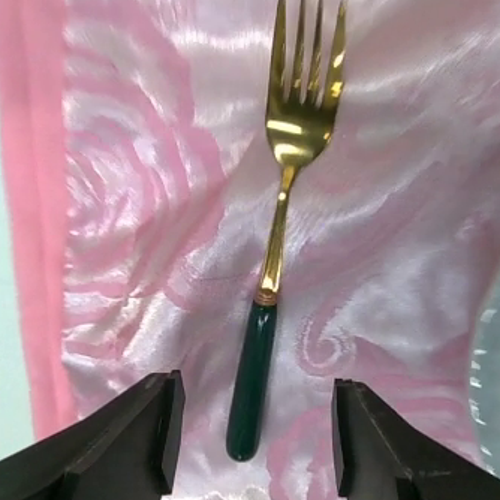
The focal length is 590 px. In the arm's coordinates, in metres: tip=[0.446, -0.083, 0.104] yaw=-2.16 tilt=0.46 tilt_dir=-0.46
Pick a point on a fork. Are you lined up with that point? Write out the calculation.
Fork: at (301, 108)
Going straight down, the gripper lands at: (277, 278)
Error right in the image: about 0.009 m
Error up in the image: about 0.061 m
Image right, in the arm's axes = (cos(yaw), sin(yaw)) = (cos(-2.16), sin(-2.16)) = (-0.556, -0.831)
Image up, in the arm's axes = (-sin(yaw), cos(yaw)) = (0.831, -0.556)
Move = error right * image right + error up * image up = 0.009 * (-0.556, -0.831) + 0.061 * (0.831, -0.556) = (0.046, -0.041) m
Goal = tip + move = (0.446, -0.083) + (0.046, -0.041) = (0.492, -0.124) m
Distance to move = sqrt(0.046^2 + (-0.041)^2) = 0.062 m
Lined up (within 0.02 m)? 0.062 >= 0.02, so no
